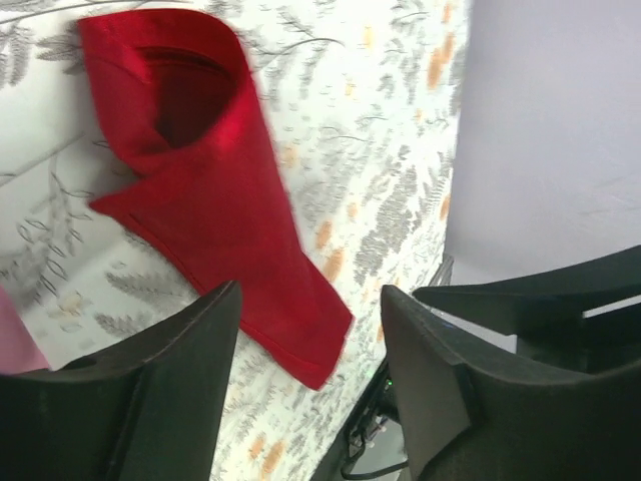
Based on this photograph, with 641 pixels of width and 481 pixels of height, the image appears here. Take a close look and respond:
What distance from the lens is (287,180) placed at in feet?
0.808

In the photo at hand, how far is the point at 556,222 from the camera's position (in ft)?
1.886

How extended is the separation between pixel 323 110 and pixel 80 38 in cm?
15.5

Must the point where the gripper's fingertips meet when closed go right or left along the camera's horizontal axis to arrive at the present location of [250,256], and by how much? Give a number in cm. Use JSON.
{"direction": "left", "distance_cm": 2.6}

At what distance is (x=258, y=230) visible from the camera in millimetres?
162

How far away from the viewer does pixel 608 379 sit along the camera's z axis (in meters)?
0.039

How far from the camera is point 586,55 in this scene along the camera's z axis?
0.450m

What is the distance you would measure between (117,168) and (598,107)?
0.546 m

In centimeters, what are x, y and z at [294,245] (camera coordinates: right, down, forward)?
(-0.9, 0.0, 19.9)

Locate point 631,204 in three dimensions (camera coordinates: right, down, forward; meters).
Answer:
(0.417, -0.051, 0.507)

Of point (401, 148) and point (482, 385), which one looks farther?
point (401, 148)

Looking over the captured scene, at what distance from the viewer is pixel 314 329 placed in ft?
0.866

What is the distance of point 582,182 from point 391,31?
1.257ft

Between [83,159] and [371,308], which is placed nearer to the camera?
[83,159]

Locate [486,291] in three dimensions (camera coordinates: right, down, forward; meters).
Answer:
(0.099, 0.027, 0.223)

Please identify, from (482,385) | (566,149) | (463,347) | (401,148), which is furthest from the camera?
(566,149)

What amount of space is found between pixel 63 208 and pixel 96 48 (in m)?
0.056

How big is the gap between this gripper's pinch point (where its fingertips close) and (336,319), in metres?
0.149

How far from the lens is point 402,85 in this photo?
0.349m

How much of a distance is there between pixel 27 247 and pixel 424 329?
131 mm

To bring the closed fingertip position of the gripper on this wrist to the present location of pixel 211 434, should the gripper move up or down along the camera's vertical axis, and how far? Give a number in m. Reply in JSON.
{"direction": "down", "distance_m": 0.035}

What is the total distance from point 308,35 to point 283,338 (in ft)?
0.593

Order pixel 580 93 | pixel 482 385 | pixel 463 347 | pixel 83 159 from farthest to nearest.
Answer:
pixel 580 93 → pixel 83 159 → pixel 463 347 → pixel 482 385

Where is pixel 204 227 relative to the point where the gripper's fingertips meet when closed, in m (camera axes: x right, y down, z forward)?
(-0.041, -0.024, 0.003)

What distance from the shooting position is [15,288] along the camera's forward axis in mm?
133

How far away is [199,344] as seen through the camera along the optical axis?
97mm

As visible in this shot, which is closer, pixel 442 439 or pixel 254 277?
pixel 442 439
